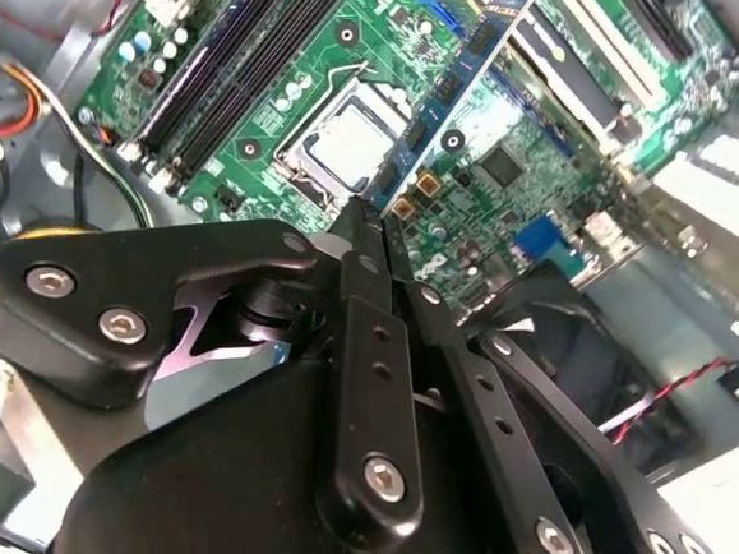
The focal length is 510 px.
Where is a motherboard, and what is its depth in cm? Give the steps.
Pixel: (267, 96)
Edges: (101, 139), (692, 139)
Size in pixels = 692 - 101 = 591 px
Physical size: about 30.4 cm
Distance = focal length * physical size / size in pixels = 510 * 30.4 / 591 = 26.2 cm
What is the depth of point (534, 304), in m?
0.233
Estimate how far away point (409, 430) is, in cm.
7.5
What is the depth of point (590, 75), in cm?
17.9
